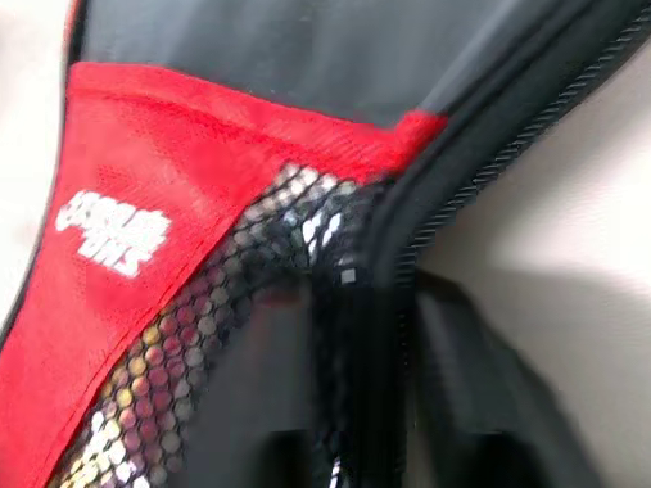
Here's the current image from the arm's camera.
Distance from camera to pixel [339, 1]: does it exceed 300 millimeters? Nope.
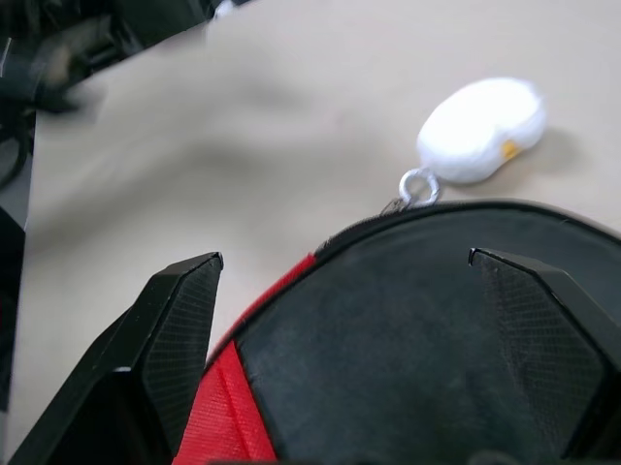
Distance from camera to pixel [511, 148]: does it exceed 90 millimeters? Yep.
